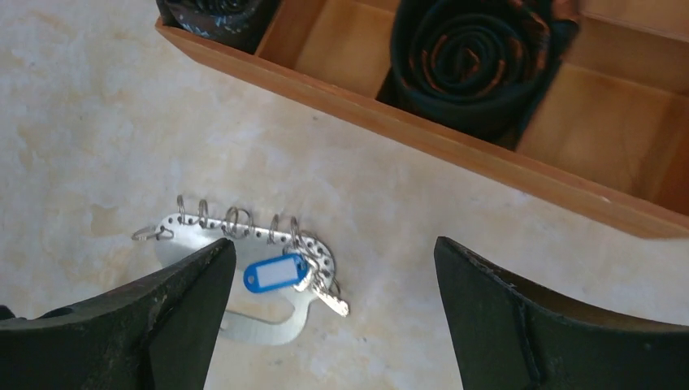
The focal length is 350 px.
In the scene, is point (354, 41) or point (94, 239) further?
point (94, 239)

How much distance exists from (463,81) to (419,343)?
0.162 meters

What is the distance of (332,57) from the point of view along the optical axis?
0.860 feet

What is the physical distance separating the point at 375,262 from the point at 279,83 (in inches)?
5.47

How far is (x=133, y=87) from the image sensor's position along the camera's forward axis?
309mm

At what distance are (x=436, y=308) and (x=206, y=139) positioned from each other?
0.216 meters

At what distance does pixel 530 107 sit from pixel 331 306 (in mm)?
171

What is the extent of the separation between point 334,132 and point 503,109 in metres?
0.123

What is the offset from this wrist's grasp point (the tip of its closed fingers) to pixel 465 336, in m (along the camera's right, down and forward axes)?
(0.043, 0.025, -0.036)

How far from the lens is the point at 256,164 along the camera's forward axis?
0.270 meters

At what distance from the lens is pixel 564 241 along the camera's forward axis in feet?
0.703

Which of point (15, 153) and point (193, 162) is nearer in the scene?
point (193, 162)

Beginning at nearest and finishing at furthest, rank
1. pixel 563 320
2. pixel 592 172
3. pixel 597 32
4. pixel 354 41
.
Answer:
pixel 563 320, pixel 597 32, pixel 592 172, pixel 354 41

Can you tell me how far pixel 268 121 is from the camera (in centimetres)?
27.3

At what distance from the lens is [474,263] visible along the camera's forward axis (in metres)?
0.112

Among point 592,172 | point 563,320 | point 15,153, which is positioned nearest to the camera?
point 563,320

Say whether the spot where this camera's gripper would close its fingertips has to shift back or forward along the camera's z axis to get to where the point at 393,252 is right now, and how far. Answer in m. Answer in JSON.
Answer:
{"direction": "forward", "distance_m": 0.088}

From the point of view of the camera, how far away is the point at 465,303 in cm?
11.3

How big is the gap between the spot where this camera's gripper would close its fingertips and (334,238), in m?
0.099

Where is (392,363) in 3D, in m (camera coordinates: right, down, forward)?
(0.031, 0.108, 0.228)

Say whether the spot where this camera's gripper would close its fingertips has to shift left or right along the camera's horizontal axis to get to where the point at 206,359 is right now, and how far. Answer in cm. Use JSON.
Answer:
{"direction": "left", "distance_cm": 4.2}

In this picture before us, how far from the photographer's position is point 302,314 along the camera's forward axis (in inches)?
9.67

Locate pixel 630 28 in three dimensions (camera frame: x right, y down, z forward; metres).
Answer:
(0.146, -0.086, 0.177)

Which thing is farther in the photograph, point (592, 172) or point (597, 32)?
point (592, 172)

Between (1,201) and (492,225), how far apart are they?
431 mm

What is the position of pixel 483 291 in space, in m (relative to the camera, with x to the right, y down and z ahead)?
(0.039, 0.027, 0.100)

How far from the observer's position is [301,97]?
0.252 metres
